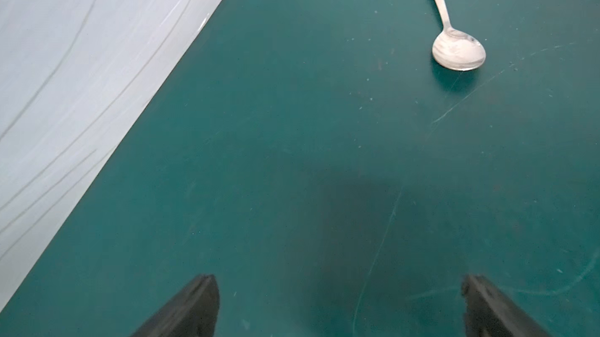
> From the jaws, how far left or right is the whole spoon in cm? A rough figure will do. Answer in JSON. Count right as positive.
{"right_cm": 9}
> Is moving up or moving down in the wrist cam view what aims the gripper at the whole spoon? Answer in JSON.
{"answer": "up"}
> How far does the TCP still need to travel forward to reach the level of the whole spoon in cm? A rough figure will do. Answer in JSON.
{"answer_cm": 15}
